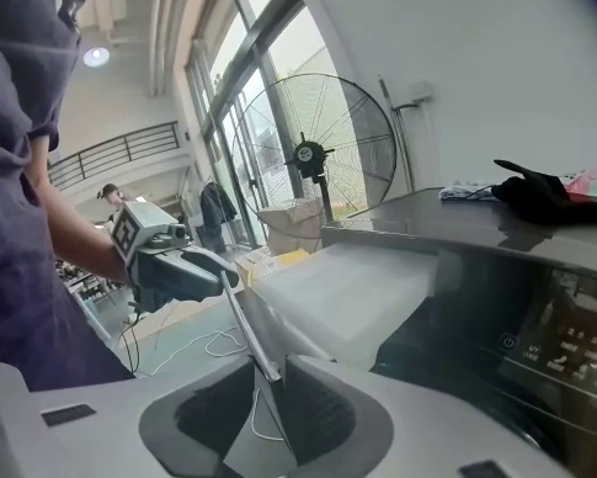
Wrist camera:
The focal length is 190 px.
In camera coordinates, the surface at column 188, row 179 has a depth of four hundred forty-one centimetres.
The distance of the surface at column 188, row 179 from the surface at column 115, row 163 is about two hundred two centimetres.
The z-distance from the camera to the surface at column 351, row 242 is twenty-nine centimetres.
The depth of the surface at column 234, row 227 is three hundred ninety centimetres.
